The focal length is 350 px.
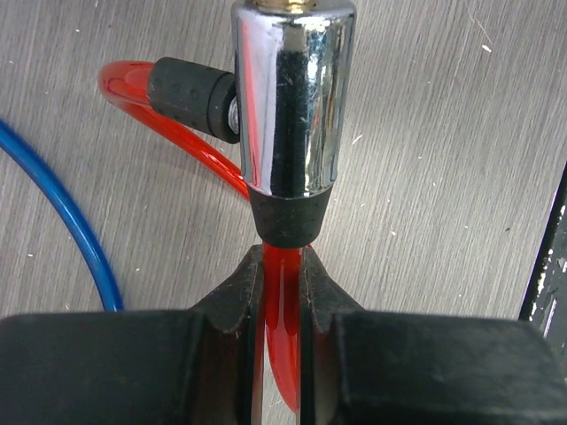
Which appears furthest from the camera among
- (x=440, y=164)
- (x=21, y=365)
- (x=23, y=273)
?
(x=440, y=164)

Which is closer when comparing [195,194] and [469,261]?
[195,194]

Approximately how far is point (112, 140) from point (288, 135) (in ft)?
0.646

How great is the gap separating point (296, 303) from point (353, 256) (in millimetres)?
184

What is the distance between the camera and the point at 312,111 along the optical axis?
7.5 cm

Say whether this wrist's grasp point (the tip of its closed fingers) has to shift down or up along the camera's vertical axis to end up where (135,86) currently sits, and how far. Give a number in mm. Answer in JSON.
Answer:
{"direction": "up", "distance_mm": 55}

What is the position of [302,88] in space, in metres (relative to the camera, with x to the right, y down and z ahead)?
(0.004, -0.026, 0.072)

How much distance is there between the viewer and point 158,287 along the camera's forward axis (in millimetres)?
245

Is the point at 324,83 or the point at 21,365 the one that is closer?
the point at 21,365

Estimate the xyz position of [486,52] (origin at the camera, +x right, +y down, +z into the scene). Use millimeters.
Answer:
(156, -124, 264)

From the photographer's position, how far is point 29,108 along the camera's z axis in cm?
22.4

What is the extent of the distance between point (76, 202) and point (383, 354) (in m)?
0.251

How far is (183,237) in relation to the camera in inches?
9.63

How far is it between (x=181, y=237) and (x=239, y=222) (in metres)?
0.042

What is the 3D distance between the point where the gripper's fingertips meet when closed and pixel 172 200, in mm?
122

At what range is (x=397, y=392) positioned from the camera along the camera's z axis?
3.0 centimetres

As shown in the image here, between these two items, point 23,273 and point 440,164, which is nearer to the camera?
point 23,273

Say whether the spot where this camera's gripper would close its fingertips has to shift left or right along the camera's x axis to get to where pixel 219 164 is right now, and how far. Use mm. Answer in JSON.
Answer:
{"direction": "left", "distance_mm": 41}

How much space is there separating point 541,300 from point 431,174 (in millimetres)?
147

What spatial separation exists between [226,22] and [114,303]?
20.6 centimetres

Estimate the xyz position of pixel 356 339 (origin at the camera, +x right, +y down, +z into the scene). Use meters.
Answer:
(0.007, 0.012, 0.033)

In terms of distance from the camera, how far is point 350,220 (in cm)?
26.0

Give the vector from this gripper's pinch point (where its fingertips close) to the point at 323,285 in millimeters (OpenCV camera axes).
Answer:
(14, 3, -51)

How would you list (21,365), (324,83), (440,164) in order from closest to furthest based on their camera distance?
(21,365) < (324,83) < (440,164)

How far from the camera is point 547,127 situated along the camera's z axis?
0.276 meters

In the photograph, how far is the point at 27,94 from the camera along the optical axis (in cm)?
22.3

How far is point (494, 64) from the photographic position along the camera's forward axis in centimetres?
26.5
